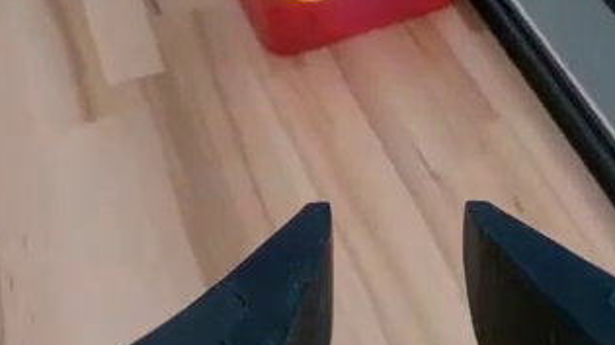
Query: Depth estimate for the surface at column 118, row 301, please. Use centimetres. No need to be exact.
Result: 38 centimetres.
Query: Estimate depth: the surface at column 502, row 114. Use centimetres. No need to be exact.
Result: 46 centimetres.
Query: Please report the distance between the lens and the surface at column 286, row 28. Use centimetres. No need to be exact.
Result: 44 centimetres.
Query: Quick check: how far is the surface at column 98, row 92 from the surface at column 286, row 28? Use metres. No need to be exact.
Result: 0.14 metres.
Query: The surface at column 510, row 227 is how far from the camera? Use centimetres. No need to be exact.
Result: 9 centimetres.
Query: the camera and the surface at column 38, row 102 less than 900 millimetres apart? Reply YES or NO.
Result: YES.
